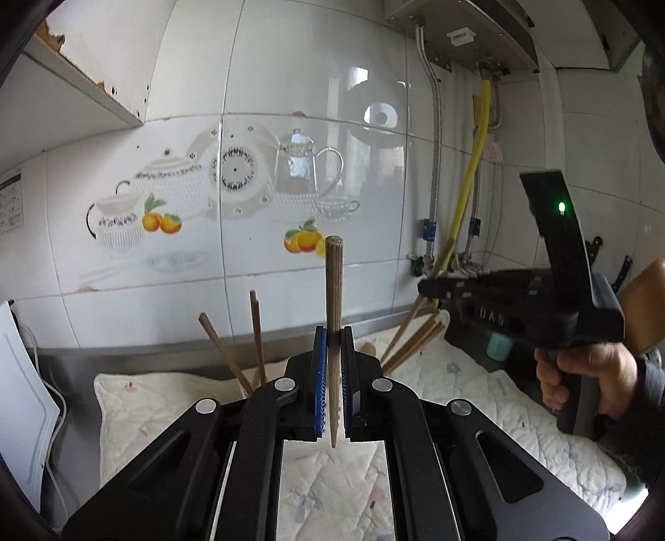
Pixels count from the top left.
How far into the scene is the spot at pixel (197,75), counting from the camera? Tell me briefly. Measured from the camera, the spot at pixel (197,75) is 10.1 inches away.
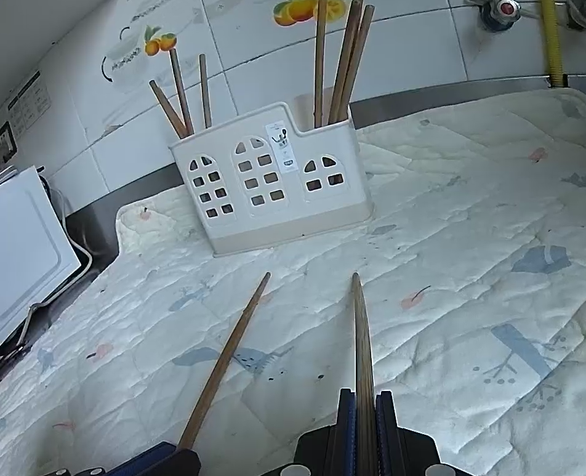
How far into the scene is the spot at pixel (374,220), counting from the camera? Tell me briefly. Measured from the camera, the spot at pixel (374,220) is 15.0 inches away.
